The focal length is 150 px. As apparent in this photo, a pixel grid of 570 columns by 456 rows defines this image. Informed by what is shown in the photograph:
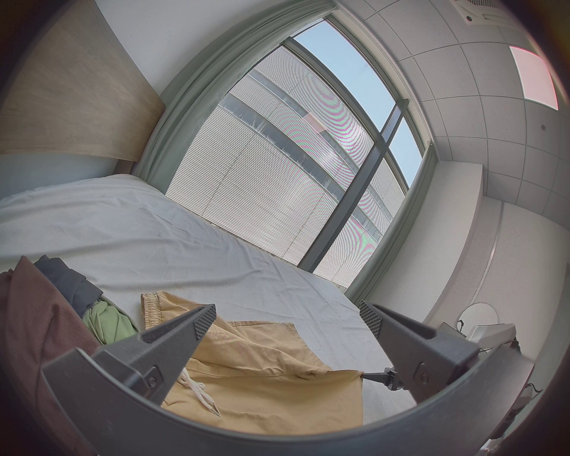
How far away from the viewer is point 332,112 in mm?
1214

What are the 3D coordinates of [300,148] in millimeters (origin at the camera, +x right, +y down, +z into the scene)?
(135, -668, 1209)

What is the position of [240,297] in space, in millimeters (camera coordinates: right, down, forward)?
(-145, 230, 474)

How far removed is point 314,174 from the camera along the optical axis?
1.33 m

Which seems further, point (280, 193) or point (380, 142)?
point (380, 142)

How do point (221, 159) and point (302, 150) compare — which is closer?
point (221, 159)

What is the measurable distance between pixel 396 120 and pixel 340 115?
86.6 centimetres

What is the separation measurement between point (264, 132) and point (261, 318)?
46.96 inches

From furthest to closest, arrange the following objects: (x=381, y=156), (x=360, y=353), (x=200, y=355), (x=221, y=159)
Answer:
(x=381, y=156) → (x=221, y=159) → (x=360, y=353) → (x=200, y=355)

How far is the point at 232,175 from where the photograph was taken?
1064 millimetres

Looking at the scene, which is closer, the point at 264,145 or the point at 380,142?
the point at 264,145

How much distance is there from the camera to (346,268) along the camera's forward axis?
169.8 cm

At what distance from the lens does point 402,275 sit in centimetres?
162.0

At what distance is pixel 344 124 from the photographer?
4.247 feet

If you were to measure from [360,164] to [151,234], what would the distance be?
181.6 cm

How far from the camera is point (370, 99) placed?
1.32 meters

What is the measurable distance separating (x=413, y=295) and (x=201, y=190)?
2.42 m

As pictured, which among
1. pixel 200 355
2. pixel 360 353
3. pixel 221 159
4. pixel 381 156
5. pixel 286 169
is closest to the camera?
pixel 200 355

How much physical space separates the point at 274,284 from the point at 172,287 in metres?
0.49

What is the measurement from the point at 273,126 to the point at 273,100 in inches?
9.02

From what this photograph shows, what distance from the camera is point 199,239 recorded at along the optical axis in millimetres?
657

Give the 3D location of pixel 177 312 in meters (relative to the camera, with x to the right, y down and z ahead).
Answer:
(-0.186, 0.147, 0.214)

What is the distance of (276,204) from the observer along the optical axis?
4.158ft
